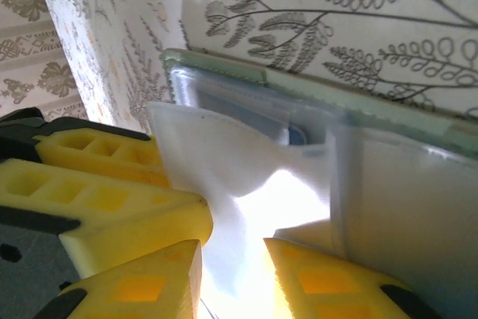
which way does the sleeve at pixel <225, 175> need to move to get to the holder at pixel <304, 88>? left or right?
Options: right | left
right
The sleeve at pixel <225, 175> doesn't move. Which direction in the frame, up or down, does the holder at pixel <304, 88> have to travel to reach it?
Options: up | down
down
